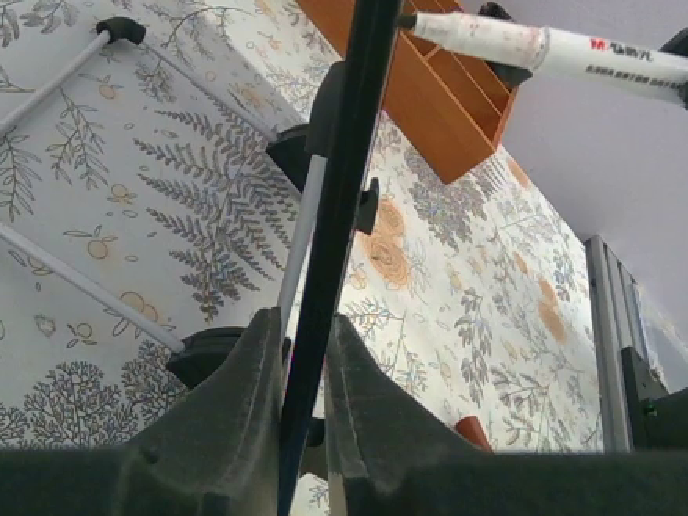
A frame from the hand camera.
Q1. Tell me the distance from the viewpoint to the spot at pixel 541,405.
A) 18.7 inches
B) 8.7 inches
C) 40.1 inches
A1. A

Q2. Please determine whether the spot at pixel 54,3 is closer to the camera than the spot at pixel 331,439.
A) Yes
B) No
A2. B

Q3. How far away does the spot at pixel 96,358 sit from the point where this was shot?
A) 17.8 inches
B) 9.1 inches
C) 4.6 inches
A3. B

